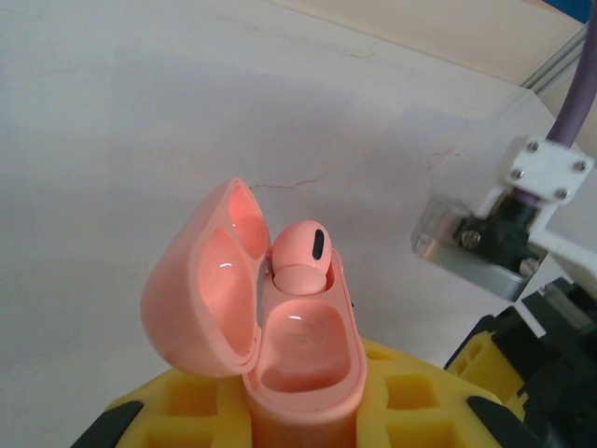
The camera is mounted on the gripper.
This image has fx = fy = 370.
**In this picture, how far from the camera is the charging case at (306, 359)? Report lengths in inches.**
~2.8 in

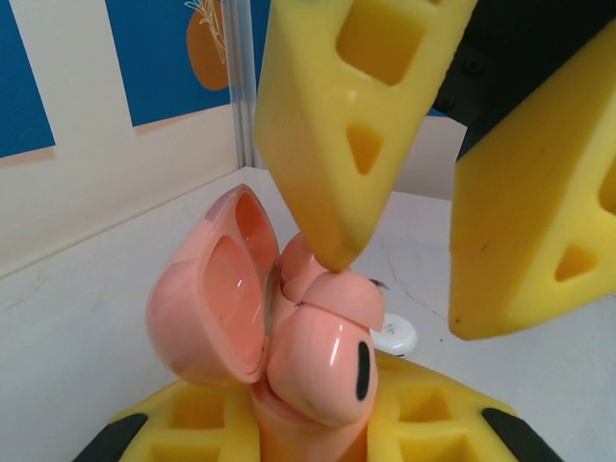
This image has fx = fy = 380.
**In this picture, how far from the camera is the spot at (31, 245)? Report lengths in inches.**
~19.7 in

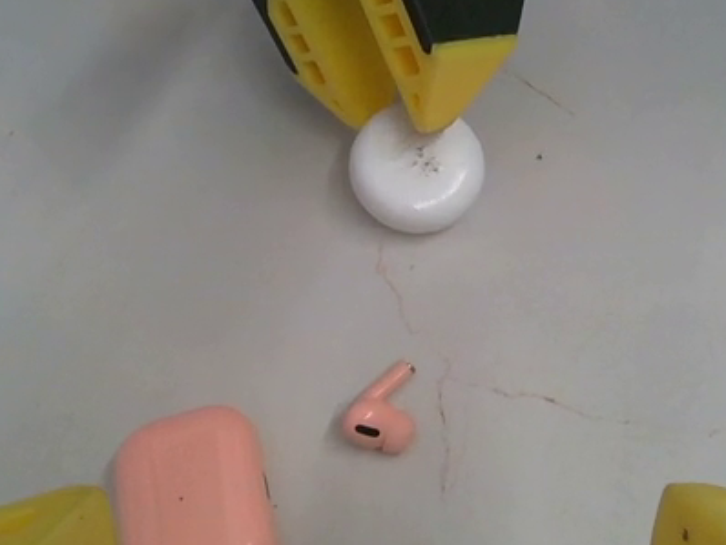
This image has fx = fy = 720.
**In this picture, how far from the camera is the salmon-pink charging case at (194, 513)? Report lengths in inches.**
~8.0 in

